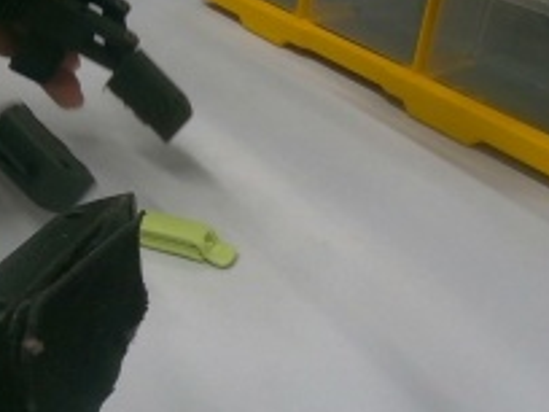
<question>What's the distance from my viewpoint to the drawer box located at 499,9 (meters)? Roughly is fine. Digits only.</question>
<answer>0.33</answer>
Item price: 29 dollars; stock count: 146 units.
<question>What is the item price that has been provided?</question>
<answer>The item price provided is 29 dollars.</answer>
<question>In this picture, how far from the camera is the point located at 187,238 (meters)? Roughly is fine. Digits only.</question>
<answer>0.25</answer>
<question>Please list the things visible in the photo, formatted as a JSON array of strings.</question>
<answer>["light green clip-like object", "dark gripper parts", "part of a hand", "yellow-framed unit with clear compartments", "pale surface"]</answer>
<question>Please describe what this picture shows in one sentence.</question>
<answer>The picture shows a light green clip-like object among dark gripper parts on a pale surface, with part of a hand at the upper left and a yellow-framed unit with clear compartments at the upper right.</answer>
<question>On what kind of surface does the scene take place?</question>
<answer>The scene takes place on a plain, pale white or grey surface.</answer>
